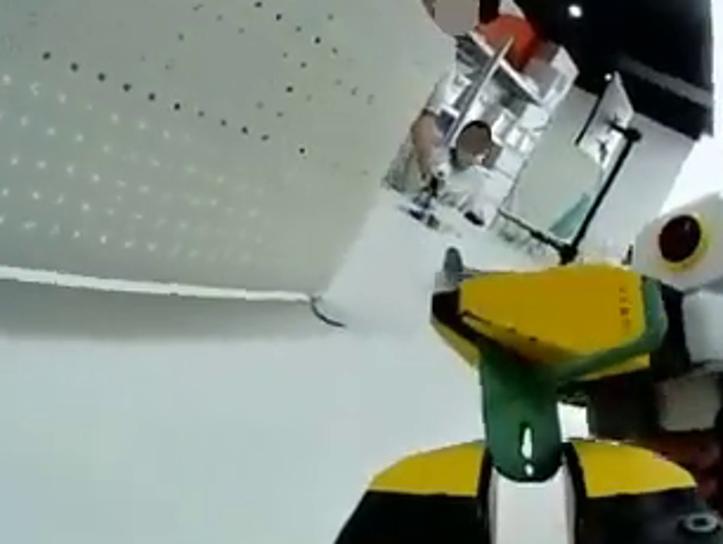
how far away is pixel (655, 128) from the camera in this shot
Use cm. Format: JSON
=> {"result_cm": 502.0}
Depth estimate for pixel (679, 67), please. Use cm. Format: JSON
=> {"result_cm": 387.5}
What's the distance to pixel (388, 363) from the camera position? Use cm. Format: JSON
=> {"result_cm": 58.5}
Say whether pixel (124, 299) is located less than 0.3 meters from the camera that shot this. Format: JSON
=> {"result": false}
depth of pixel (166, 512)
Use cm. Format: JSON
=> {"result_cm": 26.3}
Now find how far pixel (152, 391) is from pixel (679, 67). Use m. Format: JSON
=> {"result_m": 5.211}
